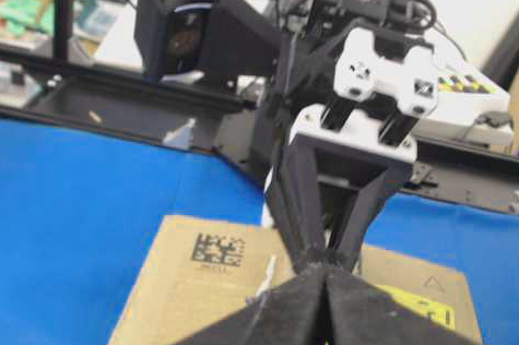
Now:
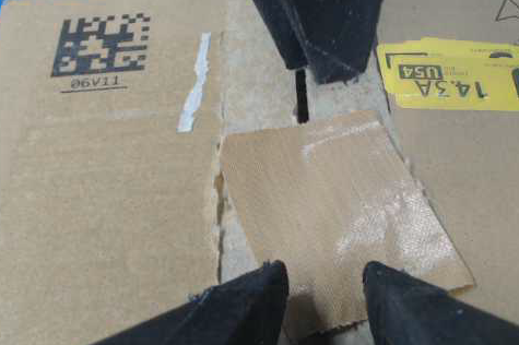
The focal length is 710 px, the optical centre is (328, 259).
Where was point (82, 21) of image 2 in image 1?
[208, 236]
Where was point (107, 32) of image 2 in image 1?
[222, 244]
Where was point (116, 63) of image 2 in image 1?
[225, 261]
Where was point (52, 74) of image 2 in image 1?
[191, 259]
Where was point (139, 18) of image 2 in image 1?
[239, 241]
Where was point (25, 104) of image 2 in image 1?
[176, 269]
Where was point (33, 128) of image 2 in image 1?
[180, 282]
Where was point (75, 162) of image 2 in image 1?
[201, 303]
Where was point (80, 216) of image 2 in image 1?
[202, 328]
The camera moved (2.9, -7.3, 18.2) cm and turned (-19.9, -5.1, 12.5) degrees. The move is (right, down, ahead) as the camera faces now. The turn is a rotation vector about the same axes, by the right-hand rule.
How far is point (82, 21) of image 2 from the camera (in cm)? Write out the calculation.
In image 1: (208, 236)
Lens distortion: small
Corrected for the turn = (208, 236) rotated by (19.9, 5.1, -12.5) degrees = (236, 2)
Disparity in x = 236 - 82 = 154 px
Pixels from centre = 236 - 328 = -92 px
Depth = (focal length * move right - pixels from centre * move ahead) / disparity = (710 * 2.9 - (-92) * 18.2) / 154 = (2059 - (-1674.4)) / 154 = 3733.4 / 154 = 24.2 cm
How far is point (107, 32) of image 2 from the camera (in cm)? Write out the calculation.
In image 1: (222, 244)
Lens distortion: small
Corrected for the turn = (222, 244) rotated by (19.9, 5.1, -12.5) degrees = (252, 7)
Disparity in x = 252 - 107 = 145 px
Pixels from centre = 252 - 328 = -76 px
Depth = (focal length * move right - pixels from centre * move ahead) / disparity = (710 * 2.9 - (-76) * 18.2) / 145 = (2059 - (-1383.2)) / 145 = 3442.2 / 145 = 23.7 cm
